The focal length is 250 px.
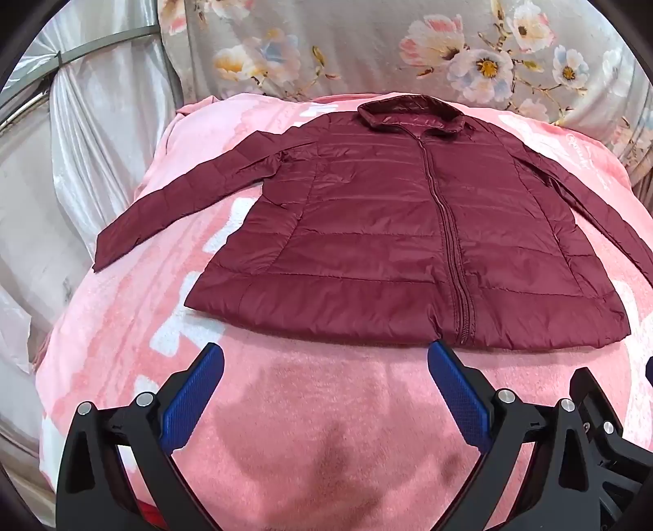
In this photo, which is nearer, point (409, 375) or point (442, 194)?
point (409, 375)

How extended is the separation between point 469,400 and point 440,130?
520 millimetres

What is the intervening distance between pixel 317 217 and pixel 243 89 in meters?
0.641

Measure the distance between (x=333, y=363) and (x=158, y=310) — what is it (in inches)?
8.91

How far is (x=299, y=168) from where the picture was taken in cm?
39.6

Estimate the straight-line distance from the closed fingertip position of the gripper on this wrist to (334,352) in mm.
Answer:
91

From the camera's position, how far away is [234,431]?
6.95 inches

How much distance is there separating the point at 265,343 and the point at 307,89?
0.735 metres

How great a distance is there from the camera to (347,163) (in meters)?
0.385

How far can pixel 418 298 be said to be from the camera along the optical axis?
0.664ft

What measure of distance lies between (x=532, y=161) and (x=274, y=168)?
1.658ft

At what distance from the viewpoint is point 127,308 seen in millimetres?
271

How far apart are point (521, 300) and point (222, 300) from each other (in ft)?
0.943

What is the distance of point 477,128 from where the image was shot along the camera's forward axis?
1.366ft

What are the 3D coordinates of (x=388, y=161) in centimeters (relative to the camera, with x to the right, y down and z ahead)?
(9.9, -18.7, 37.8)

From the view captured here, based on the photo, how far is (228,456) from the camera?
16.2 cm

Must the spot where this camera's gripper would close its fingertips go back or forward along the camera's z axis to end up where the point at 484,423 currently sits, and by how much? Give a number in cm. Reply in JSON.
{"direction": "back", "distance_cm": 7.2}

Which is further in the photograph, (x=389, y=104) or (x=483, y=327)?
(x=389, y=104)

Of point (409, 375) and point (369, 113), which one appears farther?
point (369, 113)

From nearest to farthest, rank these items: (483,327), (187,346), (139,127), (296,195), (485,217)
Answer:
(483,327)
(187,346)
(485,217)
(296,195)
(139,127)

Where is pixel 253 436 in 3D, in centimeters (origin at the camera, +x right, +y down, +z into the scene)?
(-6.2, 13.4, 17.3)

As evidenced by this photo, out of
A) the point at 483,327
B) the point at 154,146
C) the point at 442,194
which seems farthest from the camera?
the point at 154,146

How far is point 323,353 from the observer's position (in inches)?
8.52

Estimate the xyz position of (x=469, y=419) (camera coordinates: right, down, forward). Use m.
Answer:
(0.049, 0.049, 0.067)

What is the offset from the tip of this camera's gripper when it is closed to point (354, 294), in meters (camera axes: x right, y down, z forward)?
(0.023, -0.019, 0.087)

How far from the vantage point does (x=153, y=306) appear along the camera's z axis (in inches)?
10.52

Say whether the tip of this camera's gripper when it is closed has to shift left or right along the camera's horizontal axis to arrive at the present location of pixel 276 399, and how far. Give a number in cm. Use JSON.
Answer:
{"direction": "left", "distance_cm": 4.4}
